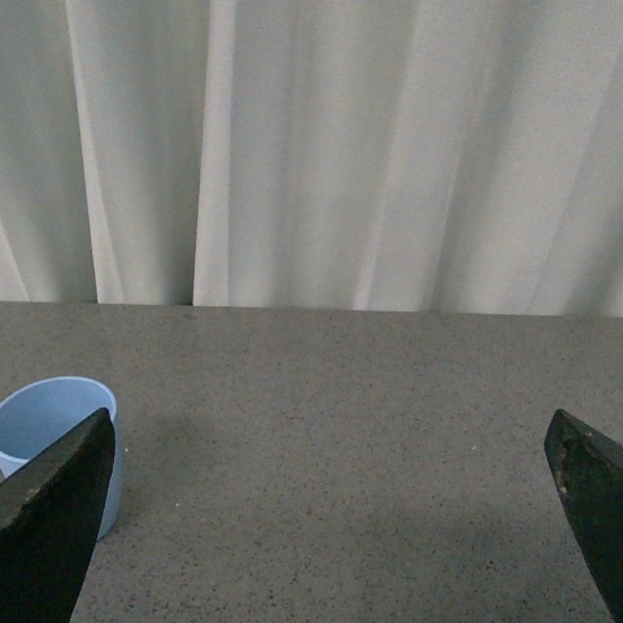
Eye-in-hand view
<question>Going 40 cm along the direction the fingers point: short of the light-blue cup still?</question>
<answer>No</answer>
<question>What side-to-side motion aligns the claw with the light-blue cup, in cm? Round it.</question>
<answer>Left 18 cm</answer>
